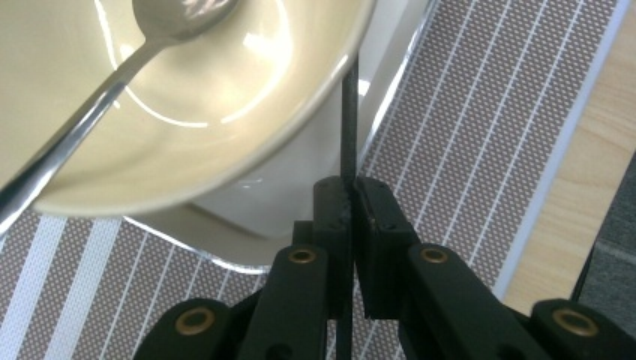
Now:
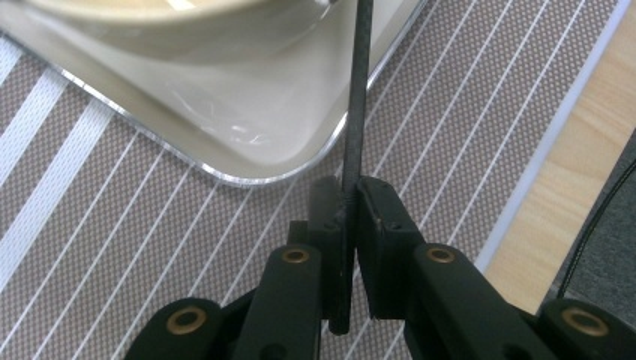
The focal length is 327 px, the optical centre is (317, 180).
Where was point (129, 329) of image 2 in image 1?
out of view
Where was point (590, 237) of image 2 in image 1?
hidden
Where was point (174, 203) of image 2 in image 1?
[196, 280]
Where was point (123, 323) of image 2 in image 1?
out of view
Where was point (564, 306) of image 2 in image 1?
on the gripper
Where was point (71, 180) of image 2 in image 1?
[97, 272]
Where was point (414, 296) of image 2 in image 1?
on the gripper
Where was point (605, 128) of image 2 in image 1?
[613, 135]
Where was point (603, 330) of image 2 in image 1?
on the gripper
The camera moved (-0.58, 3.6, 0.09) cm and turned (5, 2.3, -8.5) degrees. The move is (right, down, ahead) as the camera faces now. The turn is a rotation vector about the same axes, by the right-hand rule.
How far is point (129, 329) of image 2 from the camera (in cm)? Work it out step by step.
Match in image 1: out of view, so can't triangulate
Depth ≈ 12.5 cm
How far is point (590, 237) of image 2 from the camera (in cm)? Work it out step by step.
Match in image 1: hidden, so can't triangulate
Depth ≈ 78.7 cm
